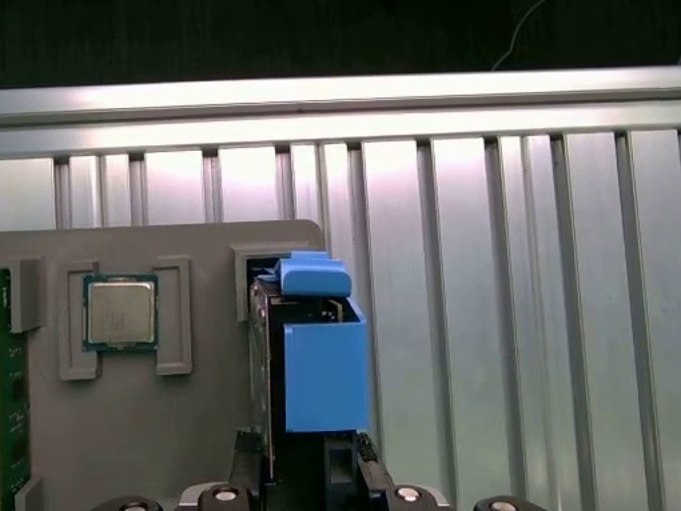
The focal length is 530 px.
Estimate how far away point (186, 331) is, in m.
0.269
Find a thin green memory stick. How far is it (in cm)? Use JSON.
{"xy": [15, 472], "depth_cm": 25.1}
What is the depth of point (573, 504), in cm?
29.3
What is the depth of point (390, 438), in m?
0.288
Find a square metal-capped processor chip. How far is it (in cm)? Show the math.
Pixel: (119, 303)
Edges: (120, 275), (120, 350)
Apparent size = 350 - 275 = 75 px
True size ≈ 3.7 cm
Depth = focal length × true size / apparent size = 530 × 3.7 / 75 = 26.1 cm
